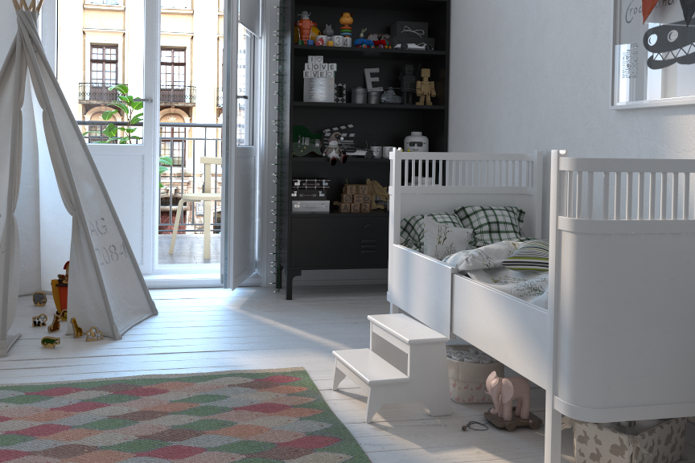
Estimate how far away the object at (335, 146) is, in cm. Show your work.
Opposite edges: (334, 131), (334, 165)
True size ≈ 18.2 cm
Apparent size = 165 - 131 = 34 px
Focal length ≈ 710 px
Depth = focal length · true size / apparent size = 710 · 18.2 / 34 = 380.1 cm
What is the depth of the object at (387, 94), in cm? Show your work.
Opposite edges: (367, 95), (412, 96)
True size ≈ 26.4 cm
Apparent size = √((412 - 367)² + (96 - 95)²) = 45 px
Depth = focal length · true size / apparent size = 710 · 26.4 / 45 = 416.5 cm
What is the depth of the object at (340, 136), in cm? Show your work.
Opposite edges: (321, 139), (354, 139)
True size ≈ 19.3 cm
Apparent size = 354 - 321 = 33 px
Depth = focal length · true size / apparent size = 710 · 19.3 / 33 = 415.2 cm
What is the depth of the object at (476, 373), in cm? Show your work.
Opposite edges: (469, 345), (469, 403)
True size ≈ 19.9 cm
Apparent size = 403 - 345 = 58 px
Depth = focal length · true size / apparent size = 710 · 19.9 / 58 = 243.6 cm
